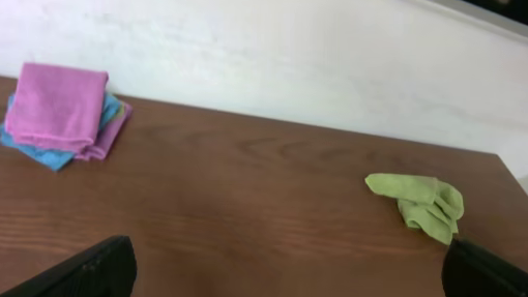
Determine whether the purple cloth at x=52, y=118 must move left or right to become horizontally centred in the image.
(a) left (b) right
Answer: (b) right
If the robot picked up the lime-green cloth at x=430, y=200, which horizontal direction would it need to carry it to reach the purple cloth at x=52, y=118?
(a) right (b) left
Answer: (b) left
Seen in the photo, is the lime-green cloth at x=430, y=200 positioned left or right of the bright blue cloth at x=54, y=158?
(a) left (b) right
Answer: (b) right
The purple cloth at x=52, y=118 is the target. Does the lime-green cloth at x=430, y=200 need to go farther from the camera or closer to it to reach it? Pick one.
(a) farther (b) closer
Answer: (b) closer
Image-space vertical direction needed to move the purple cloth at x=52, y=118 onto the lime-green cloth at x=430, y=200: up or down?
(a) down (b) up
Answer: (a) down
